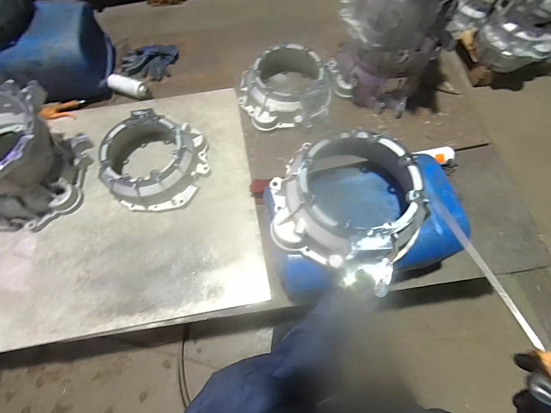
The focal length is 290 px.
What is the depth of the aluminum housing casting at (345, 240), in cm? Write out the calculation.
Opposite edges: (274, 178), (407, 252)
True span ≈ 31.9 cm
Apparent span = sqrt((407 - 274)^2 + (252 - 178)^2) = 152 px
Distance from the camera = focal length * true span / apparent span = 290 * 31.9 / 152 = 60.9 cm
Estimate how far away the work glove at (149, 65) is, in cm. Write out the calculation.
Opposite edges: (120, 60), (177, 60)
True span ≈ 22.8 cm
Apparent span = 177 - 120 = 57 px
Distance from the camera = focal length * true span / apparent span = 290 * 22.8 / 57 = 116.0 cm
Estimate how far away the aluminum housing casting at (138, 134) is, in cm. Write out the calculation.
Opposite edges: (99, 167), (210, 167)
True span ≈ 35.0 cm
Apparent span = 210 - 99 = 111 px
Distance from the camera = focal length * true span / apparent span = 290 * 35.0 / 111 = 91.4 cm
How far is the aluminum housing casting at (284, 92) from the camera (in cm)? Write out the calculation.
Opposite edges: (238, 89), (331, 89)
True span ≈ 33.1 cm
Apparent span = 331 - 238 = 93 px
Distance from the camera = focal length * true span / apparent span = 290 * 33.1 / 93 = 103.2 cm
